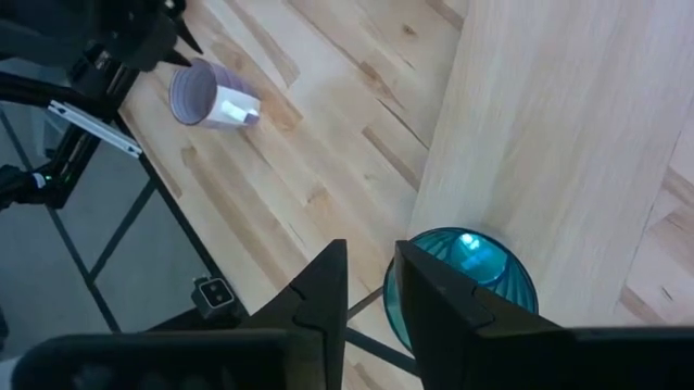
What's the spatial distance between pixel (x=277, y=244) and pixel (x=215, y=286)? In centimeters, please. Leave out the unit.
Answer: 12
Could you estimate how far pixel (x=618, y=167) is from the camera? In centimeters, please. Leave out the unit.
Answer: 30
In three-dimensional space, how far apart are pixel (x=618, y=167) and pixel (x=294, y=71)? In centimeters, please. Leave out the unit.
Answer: 40
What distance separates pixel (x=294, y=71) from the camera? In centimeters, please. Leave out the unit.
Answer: 50
